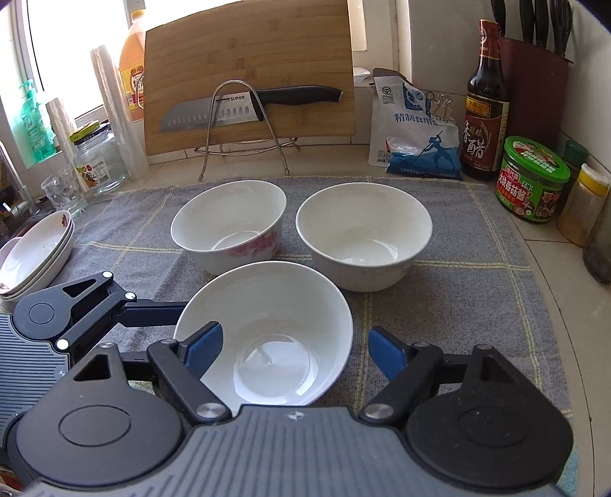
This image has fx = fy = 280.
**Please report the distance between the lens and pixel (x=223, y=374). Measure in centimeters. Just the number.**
16.1

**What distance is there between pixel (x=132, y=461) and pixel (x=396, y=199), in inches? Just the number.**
10.2

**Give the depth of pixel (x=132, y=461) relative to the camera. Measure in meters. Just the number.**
0.036

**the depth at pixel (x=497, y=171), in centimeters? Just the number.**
33.5

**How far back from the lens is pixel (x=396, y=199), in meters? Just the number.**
0.245

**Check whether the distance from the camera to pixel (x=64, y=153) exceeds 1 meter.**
no

